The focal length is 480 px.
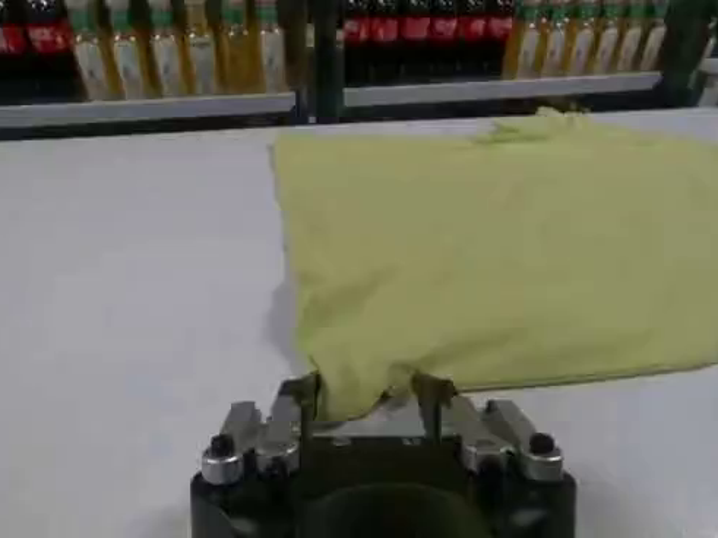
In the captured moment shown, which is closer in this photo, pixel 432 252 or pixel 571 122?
pixel 432 252

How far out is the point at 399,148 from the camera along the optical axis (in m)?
0.530

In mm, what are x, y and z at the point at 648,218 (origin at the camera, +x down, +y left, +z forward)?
(-42, -241, 411)

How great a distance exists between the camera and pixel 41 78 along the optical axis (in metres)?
0.929

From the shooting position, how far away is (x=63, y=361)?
238 mm

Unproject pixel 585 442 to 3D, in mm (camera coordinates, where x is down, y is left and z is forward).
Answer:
(76, -98, 212)

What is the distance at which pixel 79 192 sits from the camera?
0.418 meters

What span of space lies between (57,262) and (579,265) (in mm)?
357

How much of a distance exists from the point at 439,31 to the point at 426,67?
0.270ft

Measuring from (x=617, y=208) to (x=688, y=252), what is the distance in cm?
7.8

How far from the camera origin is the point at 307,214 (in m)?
0.389

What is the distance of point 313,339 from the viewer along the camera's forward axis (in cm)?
25.6

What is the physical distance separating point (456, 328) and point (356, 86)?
939mm

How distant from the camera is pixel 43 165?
0.470 metres

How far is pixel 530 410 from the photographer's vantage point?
22.6 centimetres

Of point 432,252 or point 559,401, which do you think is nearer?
point 559,401

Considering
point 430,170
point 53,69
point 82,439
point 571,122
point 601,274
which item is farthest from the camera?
point 53,69

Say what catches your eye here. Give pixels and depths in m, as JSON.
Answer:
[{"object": "T-shirt", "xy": [527, 249], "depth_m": 0.355}]
